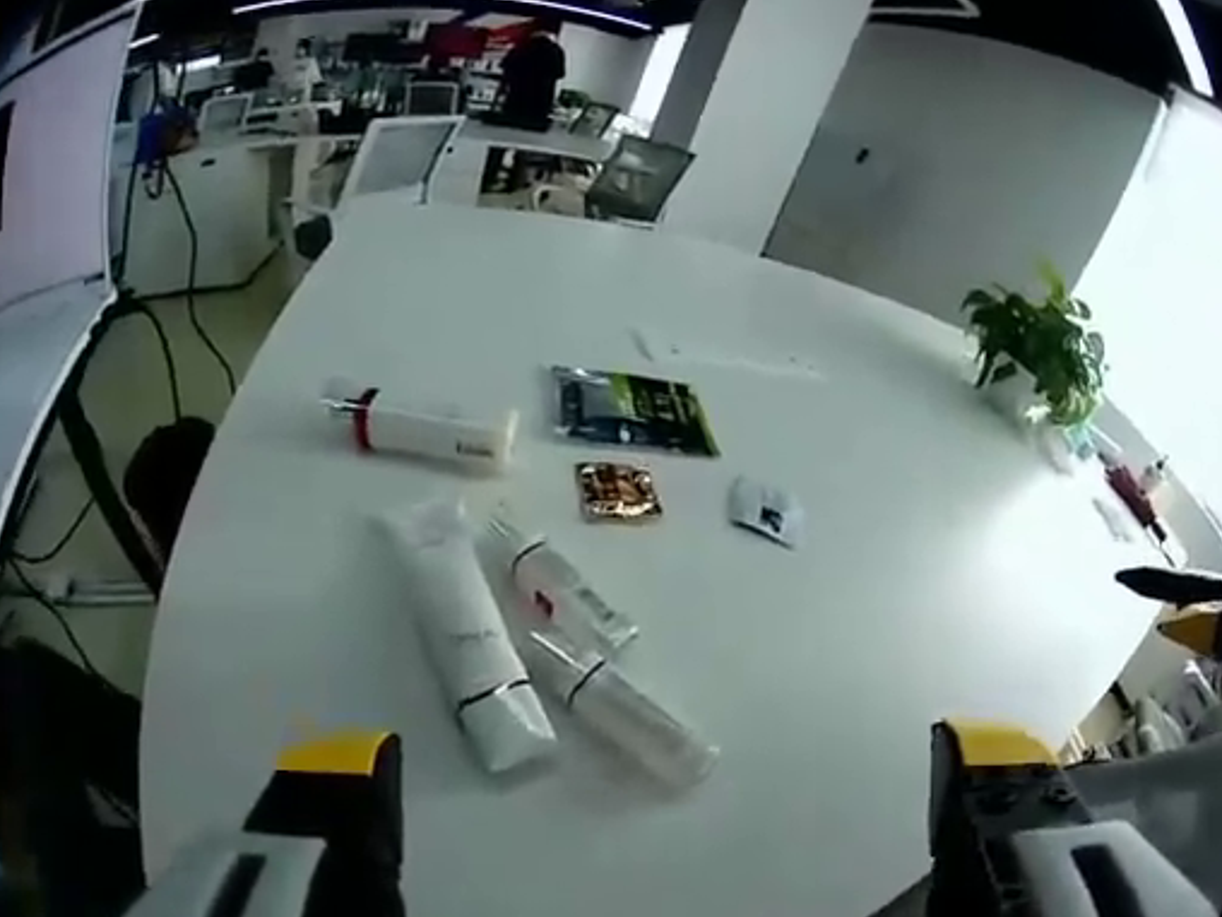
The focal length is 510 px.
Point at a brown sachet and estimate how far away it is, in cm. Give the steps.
Location: (619, 492)
Edge pixels: (578, 492), (655, 492)
Size in the image = 655 - 578 = 77 px
Physical size ~ 6.3 cm
Depth = focal length * physical size / size in the image = 510 * 6.3 / 77 = 41.7 cm
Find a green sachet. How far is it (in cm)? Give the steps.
Location: (631, 410)
Edge pixels: (557, 400), (705, 421)
Size in the image = sqrt((705 - 557)**2 + (421 - 400)**2) = 149 px
Physical size ~ 14.8 cm
Depth = focal length * physical size / size in the image = 510 * 14.8 / 149 = 50.7 cm
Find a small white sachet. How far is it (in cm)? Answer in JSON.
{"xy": [763, 513], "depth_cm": 43.4}
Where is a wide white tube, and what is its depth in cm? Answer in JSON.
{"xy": [465, 636], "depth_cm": 24.6}
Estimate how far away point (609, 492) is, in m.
0.40
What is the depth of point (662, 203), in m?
1.86
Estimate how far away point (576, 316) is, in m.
0.60
